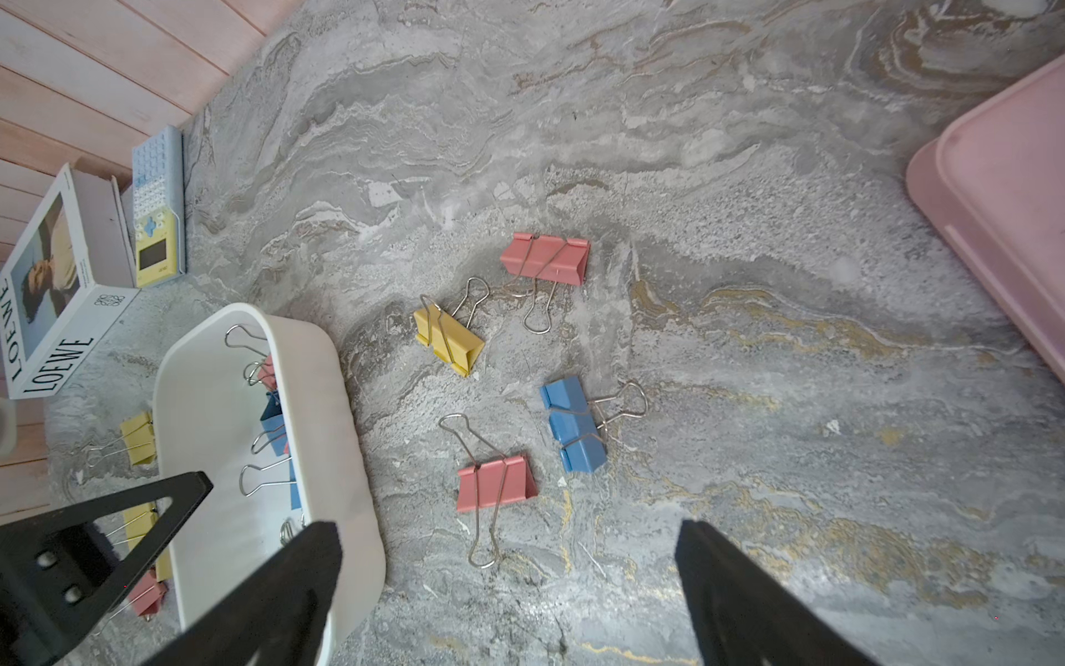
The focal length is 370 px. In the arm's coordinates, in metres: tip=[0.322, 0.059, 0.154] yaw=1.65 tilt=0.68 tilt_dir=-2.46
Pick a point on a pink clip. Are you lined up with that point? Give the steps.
Pink clip: pixel (545, 257)
Spot straight below the gripper: (612, 438)
Offset right in the image ≈ -0.036 m
Offset up in the image ≈ 0.103 m
Image right, in the arm's axes = (cos(yaw), sin(yaw)) = (cos(1.65), sin(1.65)) = (-0.079, 0.997)
Image up, in the arm's axes = (-sin(yaw), cos(yaw)) = (-0.997, -0.079)
Move = offset right × image right + offset up × image up = -0.036 × (-0.079, 0.997) + 0.103 × (-0.997, -0.079) = (-0.100, -0.044) m
Goal = tip + move = (0.322, 0.059) + (-0.100, -0.044) = (0.222, 0.015) m
Length of the move = √((-0.100)² + (-0.044)²) = 0.109 m
Lined up (within 0.02 m)? 0.109 ≥ 0.02, so no
